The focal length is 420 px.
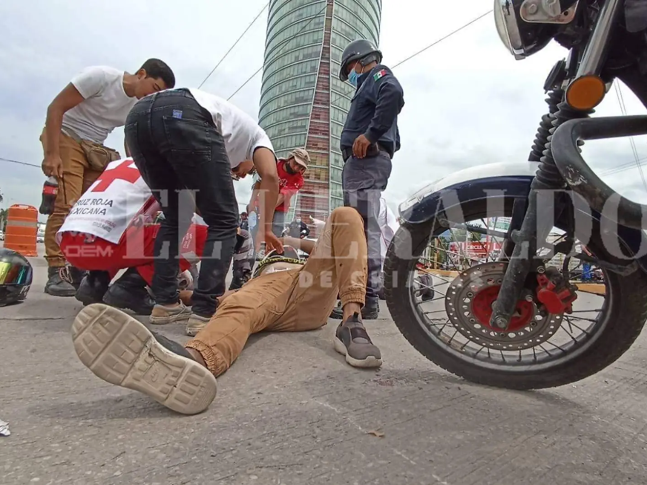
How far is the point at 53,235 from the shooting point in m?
3.14

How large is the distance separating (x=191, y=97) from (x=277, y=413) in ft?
5.40

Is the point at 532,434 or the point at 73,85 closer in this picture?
the point at 532,434

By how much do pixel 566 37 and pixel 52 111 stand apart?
291cm

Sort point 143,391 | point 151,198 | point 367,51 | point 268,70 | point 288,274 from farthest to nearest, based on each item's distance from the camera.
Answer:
point 268,70, point 367,51, point 151,198, point 288,274, point 143,391

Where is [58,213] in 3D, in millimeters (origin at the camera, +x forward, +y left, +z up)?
(3065, 1895, 211)

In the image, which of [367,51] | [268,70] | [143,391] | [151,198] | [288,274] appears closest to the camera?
[143,391]

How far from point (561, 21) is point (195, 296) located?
6.30ft

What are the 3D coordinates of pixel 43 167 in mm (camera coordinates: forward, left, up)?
(2865, 1869, 504)

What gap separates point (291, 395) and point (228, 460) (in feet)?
1.39

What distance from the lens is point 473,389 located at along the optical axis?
1509 mm

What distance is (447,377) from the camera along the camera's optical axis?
164 cm

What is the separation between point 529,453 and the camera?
3.43 ft

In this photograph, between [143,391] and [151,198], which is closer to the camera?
[143,391]

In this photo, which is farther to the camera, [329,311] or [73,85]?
[73,85]

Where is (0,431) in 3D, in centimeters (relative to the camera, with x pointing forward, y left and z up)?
(98, 74, -43)

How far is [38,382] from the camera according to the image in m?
1.34

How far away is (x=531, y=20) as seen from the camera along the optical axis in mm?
1234

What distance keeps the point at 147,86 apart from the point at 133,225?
0.90 metres

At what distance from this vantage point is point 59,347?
1766mm

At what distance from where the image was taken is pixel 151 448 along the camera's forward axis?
0.95m

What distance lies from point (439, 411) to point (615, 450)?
47cm

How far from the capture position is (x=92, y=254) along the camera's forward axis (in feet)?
7.61
